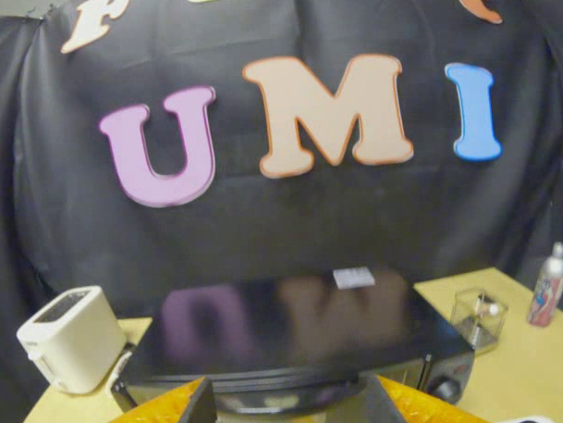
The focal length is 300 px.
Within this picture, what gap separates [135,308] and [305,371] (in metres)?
0.71

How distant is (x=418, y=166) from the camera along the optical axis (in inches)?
24.98

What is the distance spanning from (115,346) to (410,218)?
714 mm

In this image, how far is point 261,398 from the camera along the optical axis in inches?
6.96

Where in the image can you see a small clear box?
(479, 318)

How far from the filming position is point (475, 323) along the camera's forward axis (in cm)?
38.9

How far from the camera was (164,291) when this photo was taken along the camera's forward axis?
2.349 feet

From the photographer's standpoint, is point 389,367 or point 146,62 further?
point 146,62

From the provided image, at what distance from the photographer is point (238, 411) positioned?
0.17m

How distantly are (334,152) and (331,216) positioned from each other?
15.9 cm

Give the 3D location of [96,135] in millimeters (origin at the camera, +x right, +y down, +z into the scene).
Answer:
(-457, -241, 639)

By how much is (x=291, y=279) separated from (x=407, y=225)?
41.1 centimetres

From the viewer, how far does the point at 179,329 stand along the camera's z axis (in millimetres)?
275

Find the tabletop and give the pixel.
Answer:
(553, 383)

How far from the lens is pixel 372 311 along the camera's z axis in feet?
0.88

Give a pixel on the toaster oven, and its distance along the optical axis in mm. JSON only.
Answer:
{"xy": [294, 328], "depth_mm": 257}

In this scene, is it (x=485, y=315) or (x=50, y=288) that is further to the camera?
(x=50, y=288)

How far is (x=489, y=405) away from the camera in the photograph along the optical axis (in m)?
0.25

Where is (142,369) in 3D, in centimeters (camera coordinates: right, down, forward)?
(-12.2, 14.7, 20.5)

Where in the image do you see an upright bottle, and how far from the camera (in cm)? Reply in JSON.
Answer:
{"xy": [547, 287], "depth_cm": 36.6}

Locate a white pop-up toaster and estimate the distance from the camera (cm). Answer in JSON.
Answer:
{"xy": [72, 339], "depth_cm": 35.5}

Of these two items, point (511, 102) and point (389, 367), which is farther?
point (511, 102)
